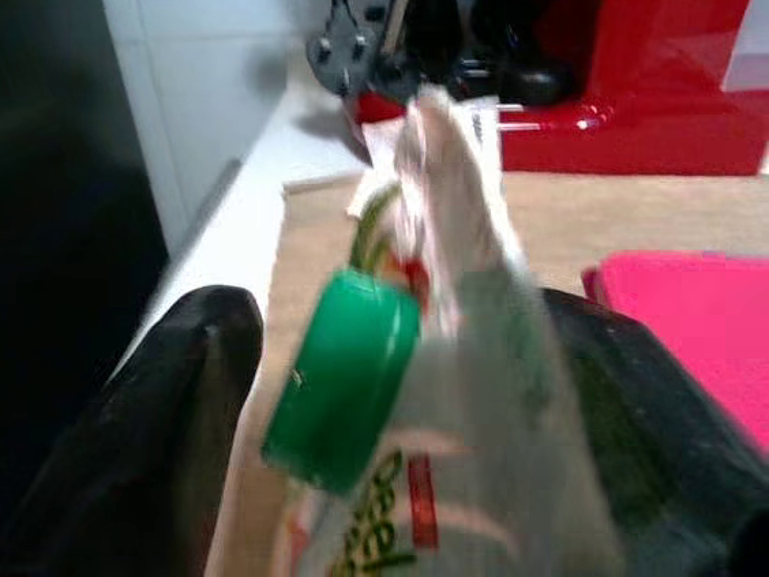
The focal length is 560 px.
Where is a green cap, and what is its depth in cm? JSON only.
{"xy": [330, 416], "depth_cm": 9.4}
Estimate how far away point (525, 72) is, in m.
0.323
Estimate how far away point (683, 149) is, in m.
0.301
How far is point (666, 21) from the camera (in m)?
0.266
